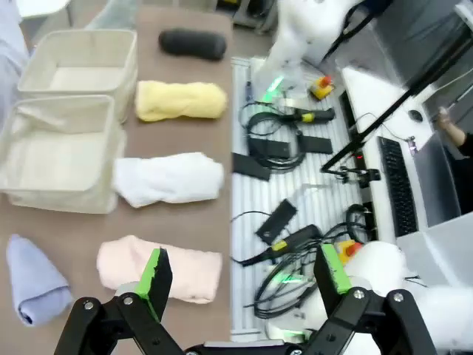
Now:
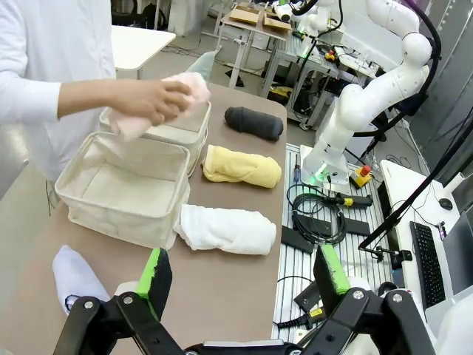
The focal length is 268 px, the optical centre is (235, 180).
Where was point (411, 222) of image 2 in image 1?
[378, 138]
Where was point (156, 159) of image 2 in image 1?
[81, 113]
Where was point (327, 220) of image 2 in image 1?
[284, 140]
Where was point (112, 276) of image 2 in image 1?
[62, 253]
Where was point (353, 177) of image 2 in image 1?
[312, 89]
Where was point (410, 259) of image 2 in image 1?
[378, 178]
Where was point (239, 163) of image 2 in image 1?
[174, 97]
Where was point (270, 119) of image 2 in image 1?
[211, 37]
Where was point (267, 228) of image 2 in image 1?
[213, 170]
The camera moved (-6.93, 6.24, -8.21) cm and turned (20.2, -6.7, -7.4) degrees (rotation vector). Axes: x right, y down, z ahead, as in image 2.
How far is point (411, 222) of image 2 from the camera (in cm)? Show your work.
In image 1: (378, 138)
Lens distortion: too large to triangulate
Depth by eye ≈ 95.7 cm
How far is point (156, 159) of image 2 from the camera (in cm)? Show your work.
In image 1: (81, 113)
Lens distortion: too large to triangulate
Depth by eye ≈ 67.2 cm
